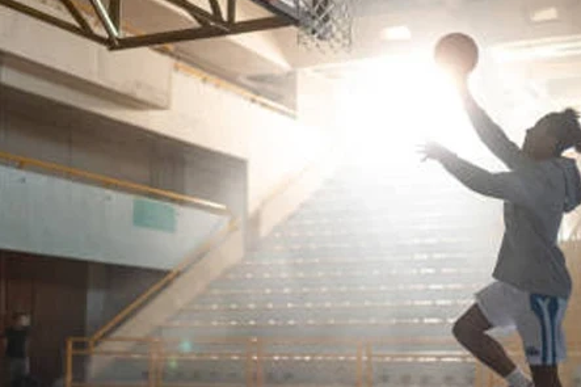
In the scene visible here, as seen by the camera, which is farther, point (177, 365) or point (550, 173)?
point (177, 365)

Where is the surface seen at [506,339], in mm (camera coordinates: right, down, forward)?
(3286, 2210, 15591)

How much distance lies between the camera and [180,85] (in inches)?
797

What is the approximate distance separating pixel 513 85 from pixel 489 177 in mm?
23039

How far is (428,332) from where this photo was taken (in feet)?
55.5

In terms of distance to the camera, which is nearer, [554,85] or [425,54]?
[425,54]

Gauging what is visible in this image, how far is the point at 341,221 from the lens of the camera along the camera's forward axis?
22.5 meters

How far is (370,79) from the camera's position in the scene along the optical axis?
26261mm

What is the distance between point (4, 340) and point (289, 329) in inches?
198

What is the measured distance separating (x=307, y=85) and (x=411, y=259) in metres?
7.01

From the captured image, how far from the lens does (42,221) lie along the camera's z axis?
16920 mm

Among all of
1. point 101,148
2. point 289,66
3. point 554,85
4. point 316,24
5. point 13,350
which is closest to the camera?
point 316,24

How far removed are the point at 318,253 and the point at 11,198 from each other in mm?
7042

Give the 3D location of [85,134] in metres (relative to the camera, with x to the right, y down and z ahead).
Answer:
(-3.97, -1.14, 20.17)

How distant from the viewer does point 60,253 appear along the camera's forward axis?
17.3 meters

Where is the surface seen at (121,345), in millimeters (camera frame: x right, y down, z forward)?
(-3122, 2811, 19068)

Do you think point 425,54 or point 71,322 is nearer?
point 71,322

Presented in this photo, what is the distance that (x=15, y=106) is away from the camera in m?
18.2

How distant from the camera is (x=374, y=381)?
1621cm

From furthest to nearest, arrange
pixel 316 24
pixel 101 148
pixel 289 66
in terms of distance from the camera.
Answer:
pixel 289 66 > pixel 101 148 > pixel 316 24

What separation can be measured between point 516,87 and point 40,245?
14.9 meters

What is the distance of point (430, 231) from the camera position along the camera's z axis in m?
21.0

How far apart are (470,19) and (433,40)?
110cm
